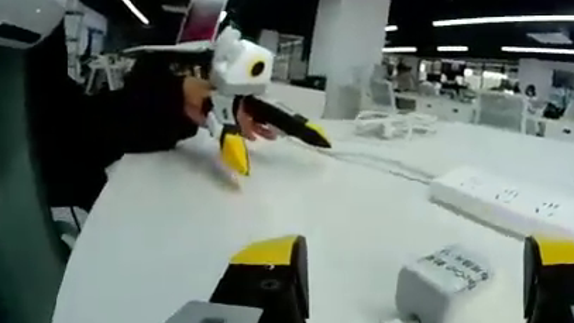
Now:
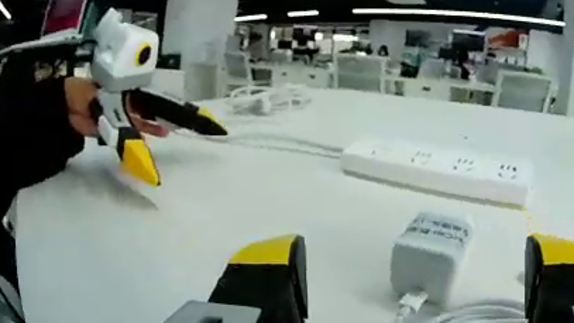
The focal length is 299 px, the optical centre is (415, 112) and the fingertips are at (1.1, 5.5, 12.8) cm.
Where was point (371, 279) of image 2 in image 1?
[384, 299]
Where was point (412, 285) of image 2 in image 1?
[409, 313]
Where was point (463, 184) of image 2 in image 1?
[539, 228]
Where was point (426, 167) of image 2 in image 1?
[508, 205]
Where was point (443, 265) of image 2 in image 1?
[439, 301]
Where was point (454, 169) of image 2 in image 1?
[536, 212]
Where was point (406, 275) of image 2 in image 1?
[407, 301]
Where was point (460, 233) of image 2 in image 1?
[477, 274]
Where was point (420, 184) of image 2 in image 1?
[497, 222]
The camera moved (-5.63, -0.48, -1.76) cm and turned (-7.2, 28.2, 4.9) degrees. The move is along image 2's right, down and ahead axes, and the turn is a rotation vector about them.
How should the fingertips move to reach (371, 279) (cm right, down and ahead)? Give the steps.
In image 1: (384, 299)
Lens distortion: significant, but it mostly cancels in the depth
With the camera's turn undone = (384, 299) rotated by (7.2, -28.2, -4.9) degrees = (240, 286)
Parallax in x = 240 − 371 = -131 px
Pixels from centre = 240 − 415 = -175 px
Depth = (focal length × move right − pixels from centre × move ahead) / parallax = (299 × (-5.63) − (-175) × (-1.76)) / (-131) = (-1683.37 − 308) / (-131) = -1991.37 / (-131) = 15.2 cm
Right of the camera ≈ -2.6 cm
Down from the camera ≈ 9.7 cm
From the fingertips = (right, down, depth) − fingertips = (-2.6, 9.7, 15.2) − (1.1, 5.5, 12.8) = (-3.7, 4.2, 2.4) cm
Would closing now pinch that exact spot? no
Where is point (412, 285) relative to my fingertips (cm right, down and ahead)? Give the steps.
In image 1: (409, 313)
Lens distortion: significant, but it mostly cancels in the depth
With the camera's turn undone = (409, 313) rotated by (7.2, -28.2, -4.9) degrees = (272, 289)
Parallax in x = 272 − 412 = -140 px
Pixels from centre = 272 − 415 = -143 px
Depth = (focal length × move right − pixels from centre × move ahead) / parallax = (299 × (-5.63) − (-143) × (-1.76)) / (-140) = (-1683.37 − 251.68) / (-140) = -1935.05 / (-140) = 13.8 cm
Right of the camera ≈ -0.2 cm
Down from the camera ≈ 9.1 cm
From the fingertips = (right, down, depth) − fingertips = (-0.2, 9.1, 13.8) − (1.1, 5.5, 12.8) = (-1.3, 3.6, 1.0) cm
Would closing now pinch that exact spot? no
